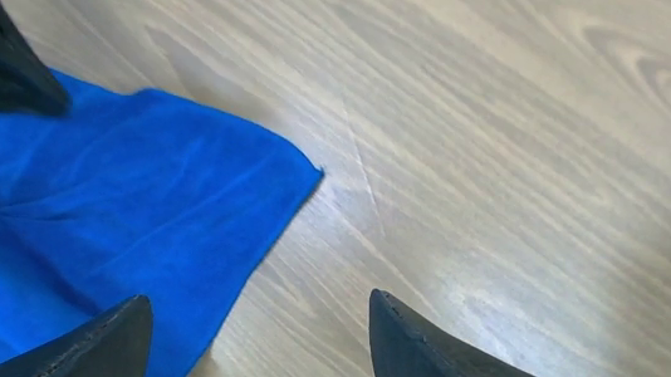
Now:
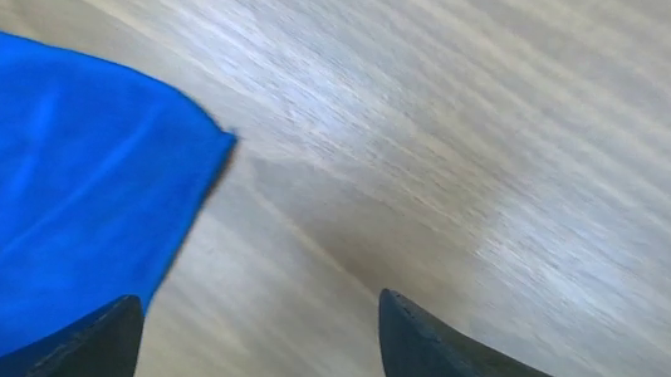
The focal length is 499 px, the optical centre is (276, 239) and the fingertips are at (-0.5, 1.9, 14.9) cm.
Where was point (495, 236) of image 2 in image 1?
[483, 244]
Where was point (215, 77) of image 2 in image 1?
[315, 135]
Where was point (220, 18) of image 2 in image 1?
[322, 101]
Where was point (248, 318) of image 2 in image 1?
[318, 292]
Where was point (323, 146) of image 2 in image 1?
[380, 182]
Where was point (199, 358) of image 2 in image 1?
[278, 320]
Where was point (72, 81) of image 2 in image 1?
[215, 129]
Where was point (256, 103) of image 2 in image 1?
[340, 153]
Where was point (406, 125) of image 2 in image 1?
[431, 174]
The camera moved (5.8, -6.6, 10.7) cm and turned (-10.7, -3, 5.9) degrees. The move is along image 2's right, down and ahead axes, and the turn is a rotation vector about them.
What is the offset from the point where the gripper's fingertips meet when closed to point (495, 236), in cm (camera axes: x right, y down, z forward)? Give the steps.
Match in image 1: (483, 244)
Lens distortion: small
Without the rotation = (483, 244) rotated by (10.7, 3, -5.9) degrees = (513, 125)
Disparity in y = 125 - 236 = -111 px
Pixels from centre = 125 - 239 = -114 px
Depth = (focal length · move down - pixels from centre · move ahead) / disparity = (499 · (-6.6) - (-114) · 10.7) / (-111) = (-3293.4 - (-1219.8)) / (-111) = -2073.6 / (-111) = 18.7 cm
Right of the camera = (x - centre x) · depth / focal length = (495 - 276) · 18.7 / 499 = 8.2 cm
Down from the camera = (y - centre y) · depth / focal length = (236 - 239) · 18.7 / 499 = -0.1 cm
From the fingertips = (right, down, depth) - fingertips = (8.2, -0.1, 18.7) - (-0.5, 1.9, 14.9) = (8.7, -2.0, 3.8) cm
Would the fingertips close on that exact spot? no
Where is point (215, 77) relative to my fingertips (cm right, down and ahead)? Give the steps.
Match in image 1: (315, 135)
Lens distortion: small
Without the rotation = (315, 135) rotated by (10.7, 3, -5.9) degrees = (328, 27)
Disparity in x = 328 - 215 = 113 px
Pixels from centre = 328 - 276 = 52 px
Depth = (focal length · move right - pixels from centre · move ahead) / disparity = (499 · 5.8 - 52 · 10.7) / 113 = (2894.2 - 556.4) / 113 = 2337.8 / 113 = 20.7 cm
Right of the camera = (x - centre x) · depth / focal length = (215 - 276) · 20.7 / 499 = -2.5 cm
Down from the camera = (y - centre y) · depth / focal length = (77 - 239) · 20.7 / 499 = -6.7 cm
From the fingertips = (right, down, depth) - fingertips = (-2.5, -6.7, 20.7) - (-0.5, 1.9, 14.9) = (-2.0, -8.6, 5.8) cm
Would the fingertips close on that exact spot? no
